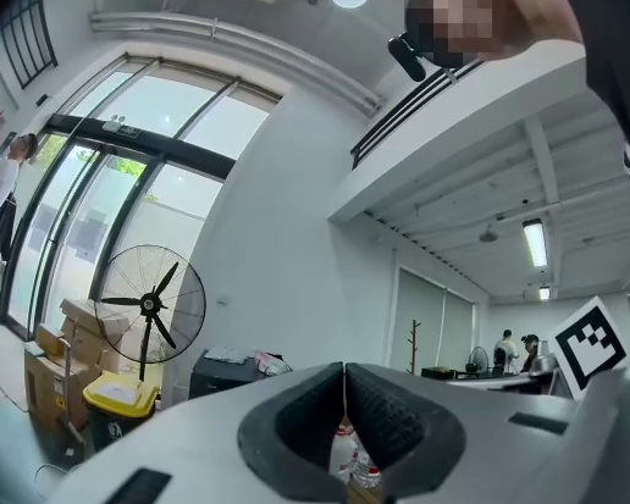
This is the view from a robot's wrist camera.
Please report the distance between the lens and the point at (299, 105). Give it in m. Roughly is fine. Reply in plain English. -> Depth: 2.6 m.
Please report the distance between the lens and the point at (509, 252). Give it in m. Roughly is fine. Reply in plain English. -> Depth: 2.0 m.
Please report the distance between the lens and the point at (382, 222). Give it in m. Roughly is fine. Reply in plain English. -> Depth: 2.7 m.
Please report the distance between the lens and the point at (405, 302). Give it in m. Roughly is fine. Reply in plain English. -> Depth: 2.7 m.
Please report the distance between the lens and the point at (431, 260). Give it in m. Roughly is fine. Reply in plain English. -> Depth: 3.0 m.
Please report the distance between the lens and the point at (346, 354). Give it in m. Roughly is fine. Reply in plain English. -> Depth: 2.0 m.
